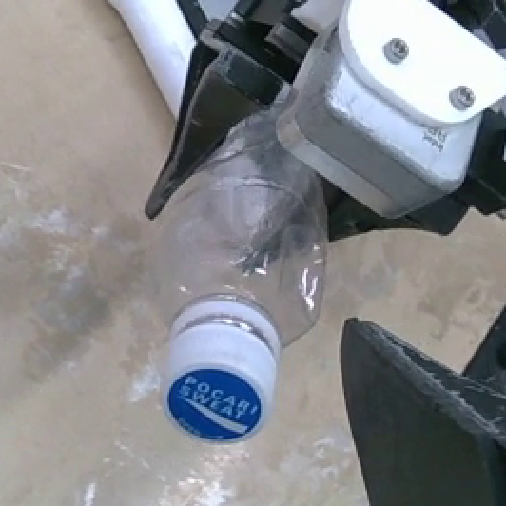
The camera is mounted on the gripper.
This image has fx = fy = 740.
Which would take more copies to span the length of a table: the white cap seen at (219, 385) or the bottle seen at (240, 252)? the white cap
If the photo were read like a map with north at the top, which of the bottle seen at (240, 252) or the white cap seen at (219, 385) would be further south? the white cap
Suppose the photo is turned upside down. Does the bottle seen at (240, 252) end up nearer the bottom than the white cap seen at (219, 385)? yes
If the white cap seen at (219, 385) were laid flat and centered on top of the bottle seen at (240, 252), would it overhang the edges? no
